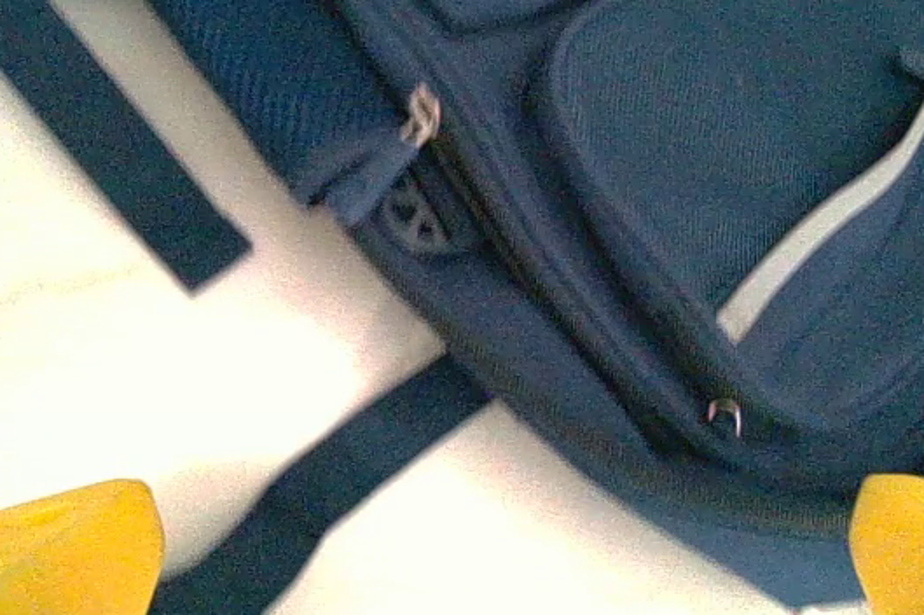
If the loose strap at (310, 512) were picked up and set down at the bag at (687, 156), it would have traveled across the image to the right.
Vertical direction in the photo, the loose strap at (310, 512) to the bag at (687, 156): up.
